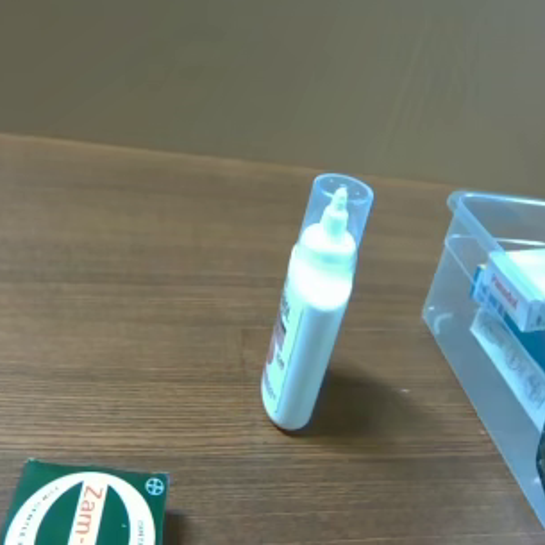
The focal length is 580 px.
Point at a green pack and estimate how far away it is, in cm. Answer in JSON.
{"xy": [81, 506], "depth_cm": 22.7}
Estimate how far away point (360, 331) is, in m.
0.404
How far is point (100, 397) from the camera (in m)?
0.311
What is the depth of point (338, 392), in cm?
35.0
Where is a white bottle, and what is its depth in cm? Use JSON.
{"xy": [324, 256], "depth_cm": 27.6}
